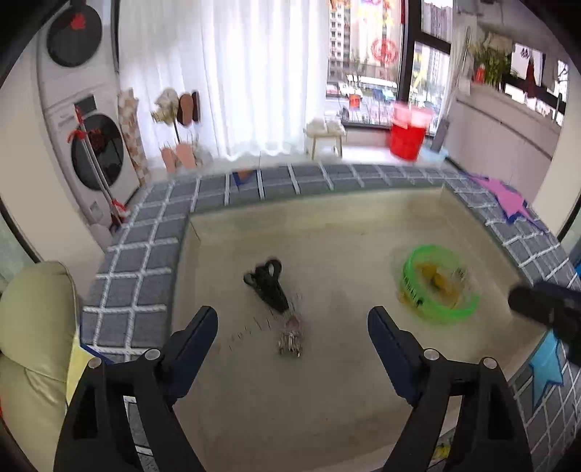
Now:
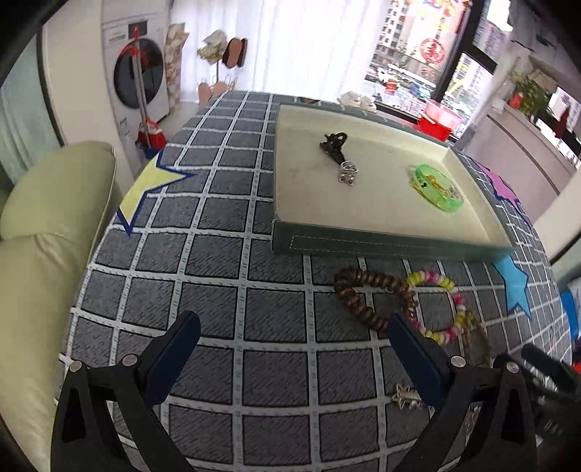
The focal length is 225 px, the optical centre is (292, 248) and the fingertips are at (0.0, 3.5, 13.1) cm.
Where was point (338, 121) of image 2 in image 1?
[277, 216]
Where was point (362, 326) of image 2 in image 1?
out of view
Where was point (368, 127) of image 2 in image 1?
[323, 208]
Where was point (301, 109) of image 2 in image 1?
[220, 213]
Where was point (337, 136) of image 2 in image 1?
[267, 268]
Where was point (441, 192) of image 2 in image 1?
[447, 299]
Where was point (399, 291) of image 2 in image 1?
out of view
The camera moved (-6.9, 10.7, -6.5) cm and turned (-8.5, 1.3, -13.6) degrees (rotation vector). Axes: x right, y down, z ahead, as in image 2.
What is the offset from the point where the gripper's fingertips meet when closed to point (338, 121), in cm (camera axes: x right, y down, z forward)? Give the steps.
Same point in image 1: (277, 216)
Lens distortion: too large to triangulate
Depth by eye ~ 26.4 cm
Right of the camera ~ 6.1 cm
Down from the camera ~ -17.1 cm
From the fingertips = (right, down, depth) - fingertips = (6.1, -17.1, 26.4) - (0.0, 3.5, 13.1) = (6.1, -20.6, 13.3) cm
Between the fingers? no
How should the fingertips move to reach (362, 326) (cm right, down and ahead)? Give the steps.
Same point in image 1: out of view, so can't triangulate
Depth by eye ~ 13.6 cm
Right of the camera ~ 4.6 cm
Down from the camera ~ 5.2 cm
From the fingertips = (right, down, depth) - fingertips = (4.6, 5.2, 13.6) - (0.0, 3.5, 13.1) = (4.6, 1.7, 0.5) cm
Between the fingers? maybe
